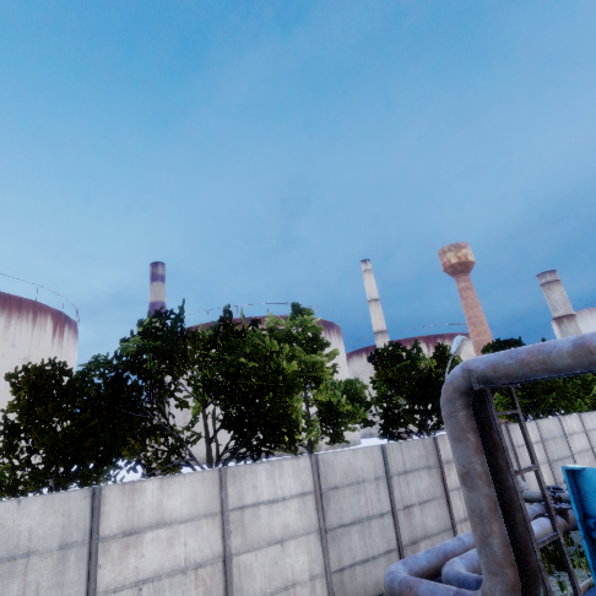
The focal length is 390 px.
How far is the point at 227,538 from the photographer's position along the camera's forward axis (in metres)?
9.27

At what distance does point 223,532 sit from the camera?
30.4ft

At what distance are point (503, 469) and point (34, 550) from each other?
29.5 ft

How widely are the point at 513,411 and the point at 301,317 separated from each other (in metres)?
12.5

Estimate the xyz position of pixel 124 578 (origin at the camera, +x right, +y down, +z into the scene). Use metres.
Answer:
(-3.45, 5.48, 7.78)

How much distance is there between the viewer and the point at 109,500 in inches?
314

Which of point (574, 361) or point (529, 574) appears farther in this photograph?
point (529, 574)

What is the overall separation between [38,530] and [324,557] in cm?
698

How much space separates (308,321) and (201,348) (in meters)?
8.82

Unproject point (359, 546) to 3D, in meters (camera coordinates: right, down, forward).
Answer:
(1.63, 6.88, 11.59)

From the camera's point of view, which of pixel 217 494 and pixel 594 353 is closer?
pixel 594 353

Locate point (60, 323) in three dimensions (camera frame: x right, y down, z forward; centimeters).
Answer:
(-4642, 499, 7280)

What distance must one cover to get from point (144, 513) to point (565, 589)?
10.7 m

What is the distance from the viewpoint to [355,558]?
11.4 metres

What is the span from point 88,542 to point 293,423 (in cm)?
1241

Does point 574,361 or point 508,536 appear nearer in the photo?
point 574,361

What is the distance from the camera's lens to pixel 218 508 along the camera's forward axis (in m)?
9.40

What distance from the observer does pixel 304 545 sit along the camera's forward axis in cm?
1055

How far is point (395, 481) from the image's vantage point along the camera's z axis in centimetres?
1321

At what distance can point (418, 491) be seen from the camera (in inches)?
542

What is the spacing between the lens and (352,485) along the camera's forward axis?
12.0 m

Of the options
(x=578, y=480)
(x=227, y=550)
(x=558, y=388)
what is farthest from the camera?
(x=558, y=388)

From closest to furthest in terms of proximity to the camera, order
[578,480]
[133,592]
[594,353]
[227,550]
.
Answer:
1. [594,353]
2. [133,592]
3. [227,550]
4. [578,480]
